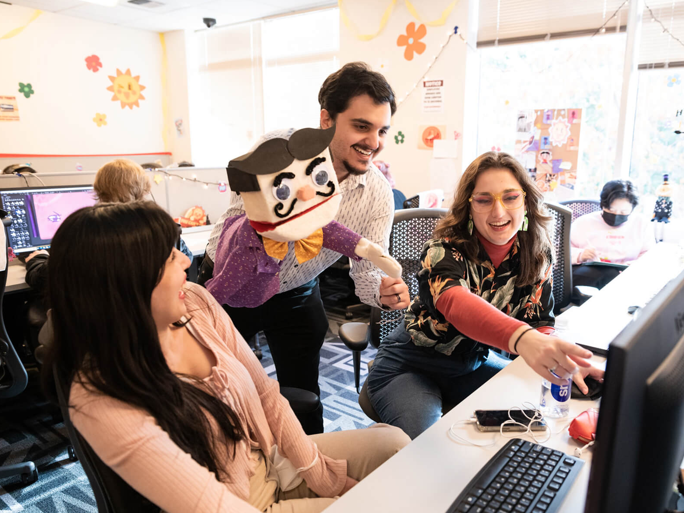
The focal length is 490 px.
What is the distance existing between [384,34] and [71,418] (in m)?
4.05

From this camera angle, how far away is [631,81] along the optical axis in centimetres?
339

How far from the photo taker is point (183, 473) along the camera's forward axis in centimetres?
78

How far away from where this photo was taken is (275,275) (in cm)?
120

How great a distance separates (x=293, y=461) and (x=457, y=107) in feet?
11.2

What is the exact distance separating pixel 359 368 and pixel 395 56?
3.05 metres

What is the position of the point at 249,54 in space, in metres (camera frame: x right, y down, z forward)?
(-1.01, -2.21, 5.39)

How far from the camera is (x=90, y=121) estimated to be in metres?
5.33

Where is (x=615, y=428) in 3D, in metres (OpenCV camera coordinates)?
(0.25, 0.15, 0.44)

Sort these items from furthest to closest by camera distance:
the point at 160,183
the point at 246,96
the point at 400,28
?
1. the point at 246,96
2. the point at 400,28
3. the point at 160,183

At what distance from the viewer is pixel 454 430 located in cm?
101

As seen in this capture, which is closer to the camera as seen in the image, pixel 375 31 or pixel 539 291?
pixel 539 291

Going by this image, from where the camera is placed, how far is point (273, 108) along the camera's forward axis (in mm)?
5427

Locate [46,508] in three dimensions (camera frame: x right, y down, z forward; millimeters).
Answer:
(-1055, 902, 1767)

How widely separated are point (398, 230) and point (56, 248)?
1176 mm

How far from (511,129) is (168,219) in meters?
3.56

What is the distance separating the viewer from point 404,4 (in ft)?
13.0

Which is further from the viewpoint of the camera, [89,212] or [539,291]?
[539,291]

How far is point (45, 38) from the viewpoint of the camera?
4.90 m

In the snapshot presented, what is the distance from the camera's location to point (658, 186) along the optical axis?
11.1 ft

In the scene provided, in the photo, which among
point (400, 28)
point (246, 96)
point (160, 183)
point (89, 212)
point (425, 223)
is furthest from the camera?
point (246, 96)

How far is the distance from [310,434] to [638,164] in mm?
3216

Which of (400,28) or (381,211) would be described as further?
(400,28)
